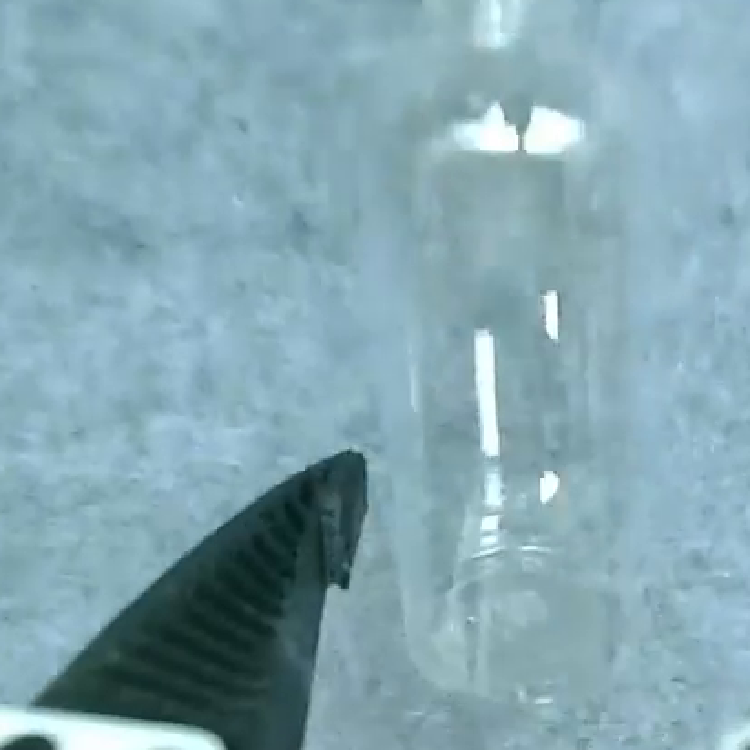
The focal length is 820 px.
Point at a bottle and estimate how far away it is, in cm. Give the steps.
Position in the image: (491, 201)
Endpoints: (368, 303), (624, 294)
Size in pixels = sqrt((624 - 368)**2 + (303 - 294)**2) = 256 px
Real size ~ 4.5 cm
Distance from the camera = focal length * real size / size in pixels = 820 * 4.5 / 256 = 14.4 cm
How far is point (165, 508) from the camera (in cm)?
15.8
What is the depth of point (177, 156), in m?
0.13
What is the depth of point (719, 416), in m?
0.15
